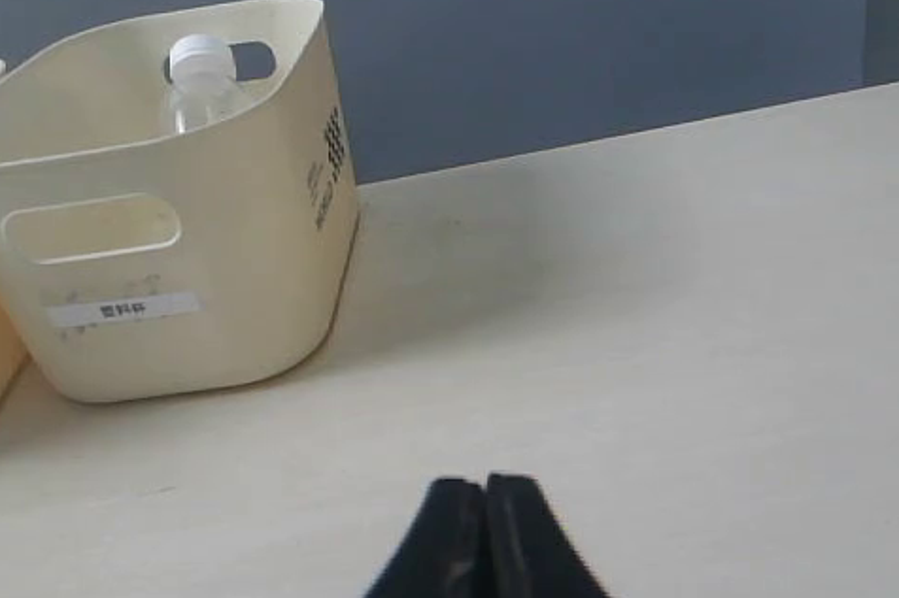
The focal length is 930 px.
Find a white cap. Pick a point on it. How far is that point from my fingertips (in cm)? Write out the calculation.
Where the fingertips would meet: pixel (486, 541), depth ≈ 12.0 cm
White cap: pixel (197, 55), depth ≈ 60.2 cm
Forward = object depth - fingertip depth = 60.2 - 12.0 = 48.2 cm
Right of the fingertips ≈ -18.8 cm
Down from the fingertips ≈ -18.6 cm
Straight-line distance = sqrt(forward^2 + right^2 + down^2) = sqrt(48.2^2 + (-18.8)^2 + (-18.6)^2) = 55.0 cm
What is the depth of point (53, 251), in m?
0.437
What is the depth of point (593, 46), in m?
0.965
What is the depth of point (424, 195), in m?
0.655
